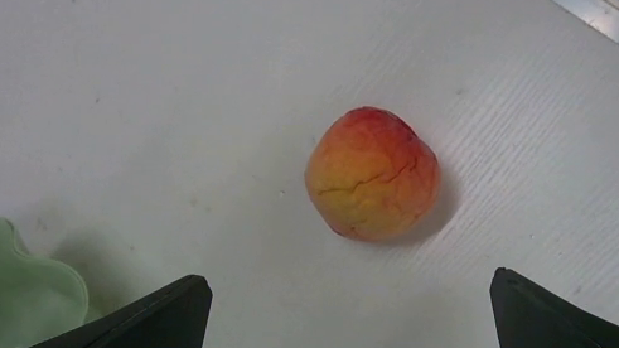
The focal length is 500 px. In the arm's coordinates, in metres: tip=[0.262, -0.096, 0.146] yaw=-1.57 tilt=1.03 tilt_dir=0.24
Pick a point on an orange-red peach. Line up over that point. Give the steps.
Orange-red peach: pixel (372, 174)
Going straight down, the gripper lands at: (445, 280)
Gap right in the picture ≈ -0.017 m
Gap up in the picture ≈ 0.047 m
Picture right, in the arm's axes = (cos(yaw), sin(yaw)) = (cos(-1.57), sin(-1.57)) = (0.001, -1.000)
Picture up, in the arm's axes = (-sin(yaw), cos(yaw)) = (1.000, 0.001)
Move = gap right · picture right + gap up · picture up = -0.017 · (0.001, -1.000) + 0.047 · (1.000, 0.001) = (0.047, 0.017) m
Goal = tip + move = (0.262, -0.096) + (0.047, 0.017) = (0.309, -0.079) m
Distance to move = √(0.047² + 0.017²) = 0.050 m
Lined up to begin with (within 0.02 m)? 0.050 ≥ 0.02, so no
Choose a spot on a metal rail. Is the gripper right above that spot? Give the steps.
Metal rail: pixel (615, 1)
Going straight down, the gripper lands at: (445, 280)
Gap right in the picture ≈ 0.094 m
Gap up in the picture ≈ 0.147 m
Picture right, in the arm's axes = (cos(yaw), sin(yaw)) = (cos(-1.57), sin(-1.57)) = (0.001, -1.000)
Picture up, in the arm's axes = (-sin(yaw), cos(yaw)) = (1.000, 0.001)
Move = gap right · picture right + gap up · picture up = 0.094 · (0.001, -1.000) + 0.147 · (1.000, 0.001) = (0.147, -0.094) m
Goal = tip + move = (0.262, -0.096) + (0.147, -0.094) = (0.409, -0.190) m
Distance to move = √(0.147² + (-0.094)²) = 0.174 m
Lined up (within 0.02 m)? 0.174 ≥ 0.02, so no
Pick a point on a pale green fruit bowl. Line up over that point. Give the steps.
Pale green fruit bowl: pixel (17, 293)
Going straight down, the gripper lands at: (445, 280)
Gap right in the picture ≈ -0.316 m
Gap up in the picture ≈ -0.007 m
Picture right, in the arm's axes = (cos(yaw), sin(yaw)) = (cos(-1.57), sin(-1.57)) = (0.001, -1.000)
Picture up, in the arm's axes = (-sin(yaw), cos(yaw)) = (1.000, 0.001)
Move = gap right · picture right + gap up · picture up = -0.316 · (0.001, -1.000) + (-0.007) · (1.000, 0.001) = (-0.007, 0.316) m
Goal = tip + move = (0.262, -0.096) + (-0.007, 0.316) = (0.255, 0.220) m
Distance to move = √((-0.007)² + 0.316²) = 0.316 m
Lined up to begin with (within 0.02 m)? 0.316 ≥ 0.02, so no
